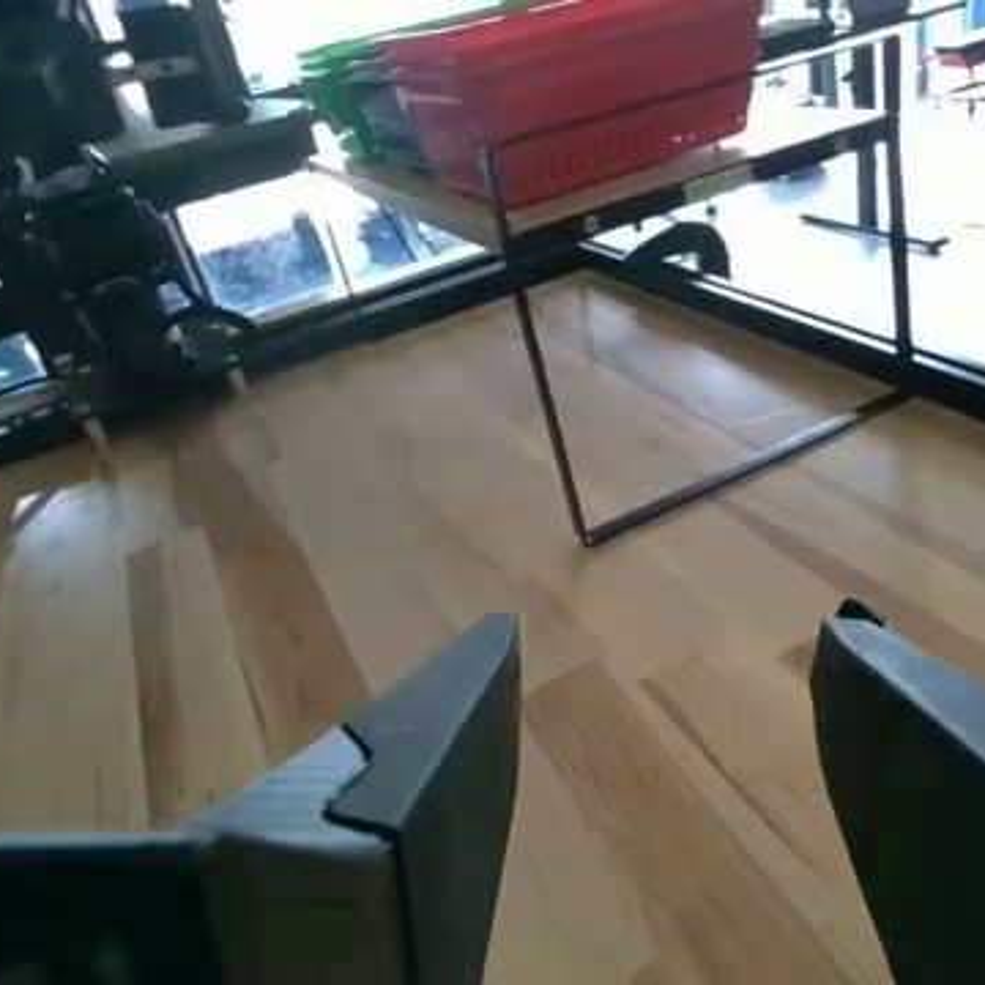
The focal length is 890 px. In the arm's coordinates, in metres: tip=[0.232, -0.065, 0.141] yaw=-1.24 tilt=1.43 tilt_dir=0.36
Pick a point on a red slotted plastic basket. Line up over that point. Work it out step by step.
Red slotted plastic basket: at (532, 69)
Spot straight below the gripper: below the image
Offset right in the image ~ -0.023 m
Offset up in the image ~ 0.296 m
Image right, in the arm's axes = (cos(yaw), sin(yaw)) = (cos(-1.24), sin(-1.24)) = (0.325, -0.946)
Image up, in the arm's axes = (-sin(yaw), cos(yaw)) = (0.946, 0.325)
Move = offset right * image right + offset up * image up = -0.023 * (0.325, -0.946) + 0.296 * (0.946, 0.325) = (0.273, 0.118) m
Goal = tip + move = (0.232, -0.065) + (0.273, 0.118) = (0.505, 0.053) m
Length of the move = sqrt(0.273**2 + 0.118**2) = 0.297 m
Already lined up (within 0.02 m)? 0.297 >= 0.02, so no
